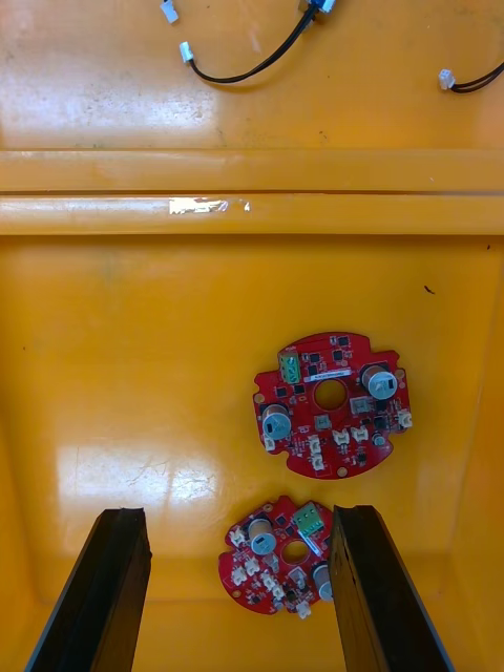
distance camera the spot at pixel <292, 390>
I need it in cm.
25 cm

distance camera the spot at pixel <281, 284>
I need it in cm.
23 cm

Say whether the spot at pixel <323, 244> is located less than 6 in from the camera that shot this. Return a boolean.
false

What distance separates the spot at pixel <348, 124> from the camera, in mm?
210 mm

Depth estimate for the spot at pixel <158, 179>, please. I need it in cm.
16 cm

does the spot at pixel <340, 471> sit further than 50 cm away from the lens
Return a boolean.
false

